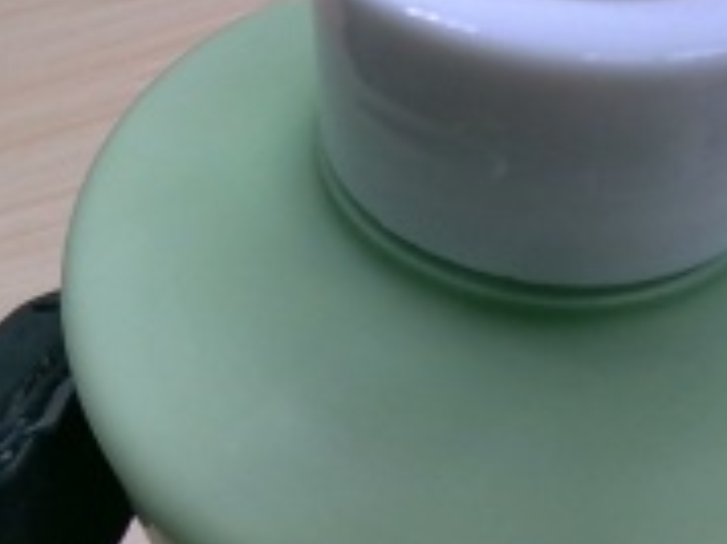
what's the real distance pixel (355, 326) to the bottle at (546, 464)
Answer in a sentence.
I get 0.016 m.

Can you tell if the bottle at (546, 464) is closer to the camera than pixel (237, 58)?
Yes.

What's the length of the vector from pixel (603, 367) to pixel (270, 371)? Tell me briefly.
roughly 0.023 m

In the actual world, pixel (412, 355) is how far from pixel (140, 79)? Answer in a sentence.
I'd say 0.354 m.

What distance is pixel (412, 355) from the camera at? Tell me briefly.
Looks like 0.061 m.

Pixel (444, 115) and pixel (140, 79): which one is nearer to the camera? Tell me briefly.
Pixel (444, 115), I think.

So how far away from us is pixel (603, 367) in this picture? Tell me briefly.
About 0.059 m.

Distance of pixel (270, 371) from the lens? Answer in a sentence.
It's 0.062 m away.

